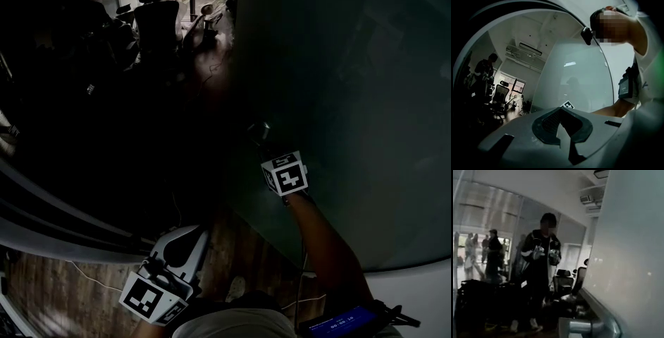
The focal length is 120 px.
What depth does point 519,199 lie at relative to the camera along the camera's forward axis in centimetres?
281.7

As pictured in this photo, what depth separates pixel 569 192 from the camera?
3549 millimetres

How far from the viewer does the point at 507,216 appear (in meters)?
2.758

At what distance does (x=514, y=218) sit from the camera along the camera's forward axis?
9.352 feet

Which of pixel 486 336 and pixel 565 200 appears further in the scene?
pixel 565 200

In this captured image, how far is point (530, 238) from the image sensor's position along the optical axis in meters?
1.525

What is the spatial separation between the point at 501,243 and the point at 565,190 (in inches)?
89.29

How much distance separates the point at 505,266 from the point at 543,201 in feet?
6.189

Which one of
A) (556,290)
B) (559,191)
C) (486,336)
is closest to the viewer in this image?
(486,336)

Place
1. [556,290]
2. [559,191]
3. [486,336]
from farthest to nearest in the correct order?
[559,191]
[556,290]
[486,336]

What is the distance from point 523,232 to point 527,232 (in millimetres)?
121

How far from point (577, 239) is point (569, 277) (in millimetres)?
1830

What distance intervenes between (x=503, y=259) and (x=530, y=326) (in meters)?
1.917

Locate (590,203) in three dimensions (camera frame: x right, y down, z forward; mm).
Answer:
(990, -1665, 3843)

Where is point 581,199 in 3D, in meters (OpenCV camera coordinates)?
(0.690, -1.790, 3.838)

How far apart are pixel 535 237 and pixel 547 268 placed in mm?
411

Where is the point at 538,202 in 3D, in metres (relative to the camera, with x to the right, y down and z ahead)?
(-0.514, -1.306, 3.076)

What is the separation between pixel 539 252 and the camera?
123.9 centimetres

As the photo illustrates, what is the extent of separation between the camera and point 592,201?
3.743 meters

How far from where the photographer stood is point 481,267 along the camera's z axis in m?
2.553

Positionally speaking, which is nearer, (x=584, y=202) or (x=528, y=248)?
(x=528, y=248)

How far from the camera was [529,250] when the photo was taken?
55.01 inches

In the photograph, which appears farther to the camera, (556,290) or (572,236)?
(572,236)
